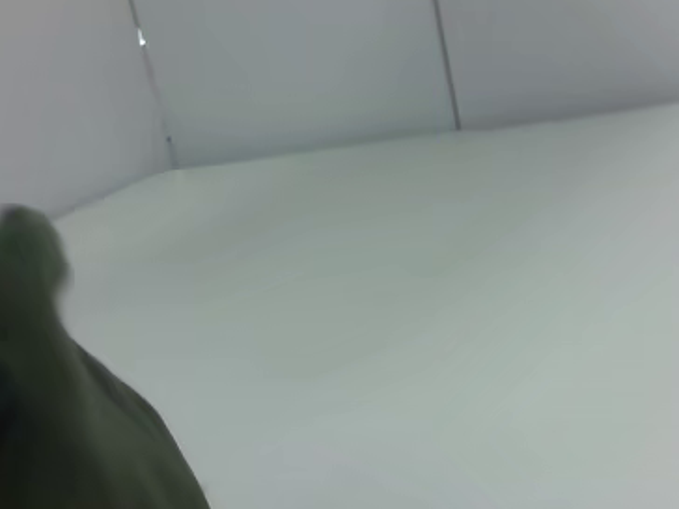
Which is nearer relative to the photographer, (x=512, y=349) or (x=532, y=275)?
(x=512, y=349)

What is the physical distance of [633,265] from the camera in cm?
62.9

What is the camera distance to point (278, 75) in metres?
1.233

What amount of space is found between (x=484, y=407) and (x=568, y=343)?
0.239 feet

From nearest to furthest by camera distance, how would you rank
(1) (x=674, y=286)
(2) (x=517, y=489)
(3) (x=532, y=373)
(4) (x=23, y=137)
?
(2) (x=517, y=489) < (3) (x=532, y=373) < (1) (x=674, y=286) < (4) (x=23, y=137)

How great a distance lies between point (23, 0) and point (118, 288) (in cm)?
46.4

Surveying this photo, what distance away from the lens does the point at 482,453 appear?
1.459 ft

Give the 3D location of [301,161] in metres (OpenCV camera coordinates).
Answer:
(-0.041, -0.099, 1.204)

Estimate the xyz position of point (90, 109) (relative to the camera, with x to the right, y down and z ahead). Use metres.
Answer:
(-0.276, -0.161, 1.260)

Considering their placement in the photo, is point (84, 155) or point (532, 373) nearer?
point (532, 373)

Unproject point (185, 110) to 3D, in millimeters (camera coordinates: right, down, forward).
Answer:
(-179, -167, 1322)

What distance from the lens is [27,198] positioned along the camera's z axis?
1.186m

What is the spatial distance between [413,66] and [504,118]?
0.356 ft

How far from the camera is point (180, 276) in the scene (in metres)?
0.848

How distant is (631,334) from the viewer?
1.743ft

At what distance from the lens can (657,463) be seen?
1.331 ft

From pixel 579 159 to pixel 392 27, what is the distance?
0.310 m

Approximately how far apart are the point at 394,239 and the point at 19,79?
1.819ft

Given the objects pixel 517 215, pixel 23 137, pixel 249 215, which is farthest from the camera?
pixel 23 137

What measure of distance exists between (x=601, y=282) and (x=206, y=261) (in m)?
0.359

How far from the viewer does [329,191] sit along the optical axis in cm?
102.6

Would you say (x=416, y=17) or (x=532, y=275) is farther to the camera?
(x=416, y=17)

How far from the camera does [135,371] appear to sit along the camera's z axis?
648 millimetres
